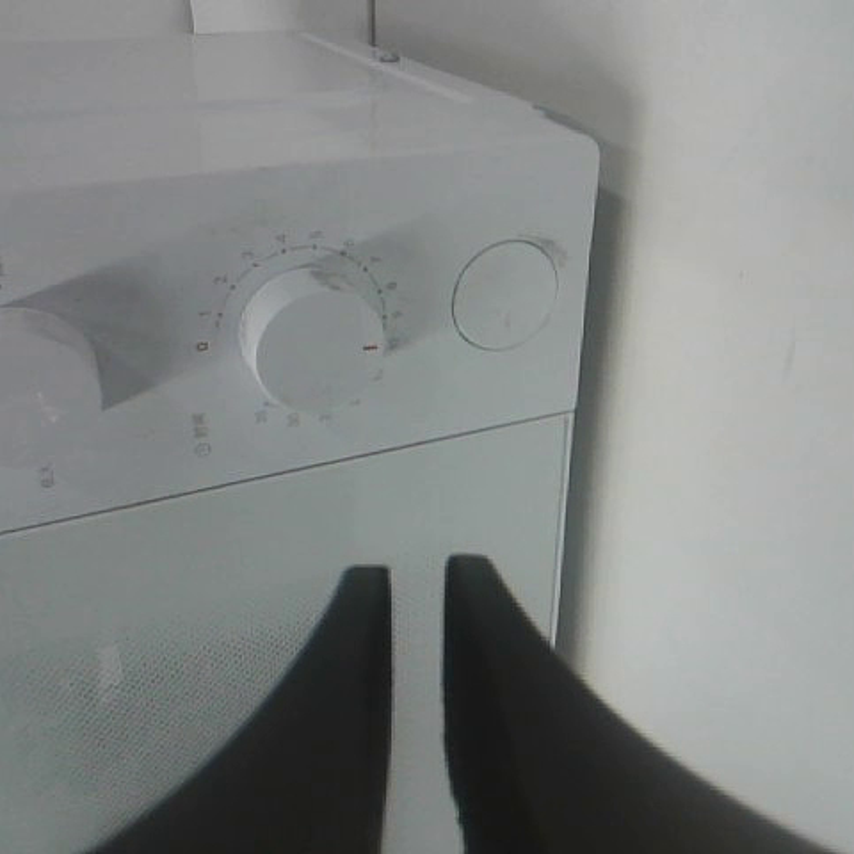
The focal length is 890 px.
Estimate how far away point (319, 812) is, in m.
0.064
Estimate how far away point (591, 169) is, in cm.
26.0
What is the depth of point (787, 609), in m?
0.235
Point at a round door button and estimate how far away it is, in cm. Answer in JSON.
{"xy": [509, 285], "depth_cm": 26.6}
